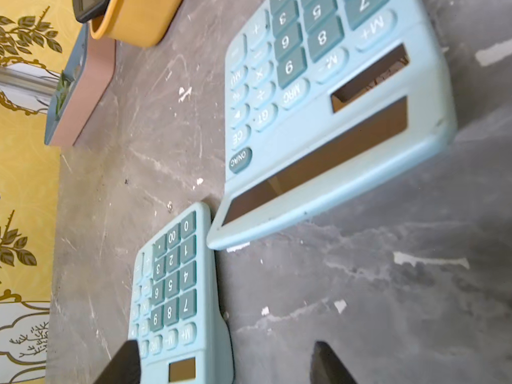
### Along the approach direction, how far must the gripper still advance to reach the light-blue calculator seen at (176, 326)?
About 82 mm

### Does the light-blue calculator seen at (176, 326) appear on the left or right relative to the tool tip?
Left

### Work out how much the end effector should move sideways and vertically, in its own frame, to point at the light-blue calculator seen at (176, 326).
26 mm left and 87 mm down

